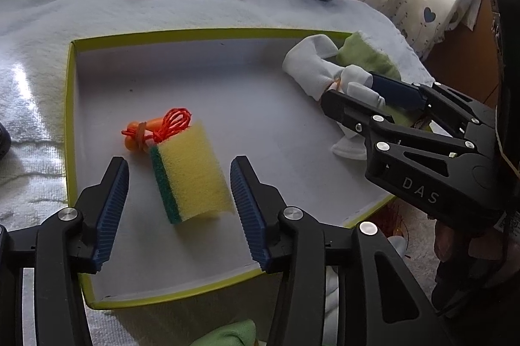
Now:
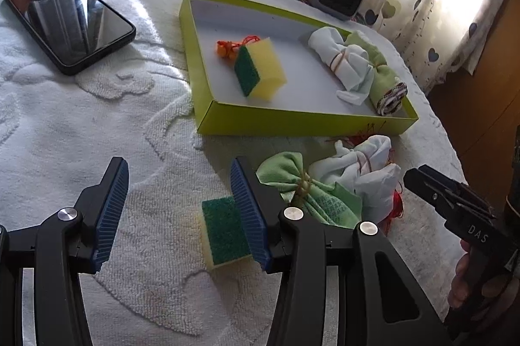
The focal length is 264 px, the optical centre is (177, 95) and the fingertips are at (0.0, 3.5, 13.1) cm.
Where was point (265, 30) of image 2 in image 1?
[216, 61]
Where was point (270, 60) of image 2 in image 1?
[200, 173]
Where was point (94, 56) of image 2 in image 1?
out of view
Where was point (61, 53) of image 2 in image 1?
out of view
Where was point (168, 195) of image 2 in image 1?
out of view
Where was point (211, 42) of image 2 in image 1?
[120, 120]
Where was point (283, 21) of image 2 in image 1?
[240, 43]
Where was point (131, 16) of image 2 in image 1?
[10, 101]
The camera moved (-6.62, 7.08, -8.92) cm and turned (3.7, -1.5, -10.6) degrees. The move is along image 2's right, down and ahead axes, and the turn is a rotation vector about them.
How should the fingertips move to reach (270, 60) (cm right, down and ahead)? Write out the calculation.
Match in image 1: (200, 173)
Lens distortion: small
Corrected for the turn = (200, 173) rotated by (-3.7, 1.5, 10.6) degrees = (191, 196)
Disparity in y = 196 - 60 = 136 px
Pixels from centre = 196 - 95 = 101 px
Depth = (focal length * move down - pixels from centre * move ahead) / disparity = (264 * 7.08 - 101 * (-8.92)) / 136 = (1869.12 - (-900.92)) / 136 = 2770.04 / 136 = 20.4 cm
Right of the camera ≈ 7.6 cm
Down from the camera ≈ -2.8 cm
From the fingertips = (right, down, depth) - fingertips = (7.6, -2.8, 20.4) - (0.0, 3.5, 13.1) = (7.6, -6.3, 7.3) cm
Between the fingers? no
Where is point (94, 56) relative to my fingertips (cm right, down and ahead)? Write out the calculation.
Match in image 1: out of view, so can't triangulate
Estimated depth ≈ 20.0 cm
Right of the camera ≈ -6.6 cm
Down from the camera ≈ -3.1 cm
From the fingertips = (right, down, depth) - fingertips = (-6.6, -3.1, 20.0) - (0.0, 3.5, 13.1) = (-6.6, -6.6, 6.9) cm
Between the fingers? no
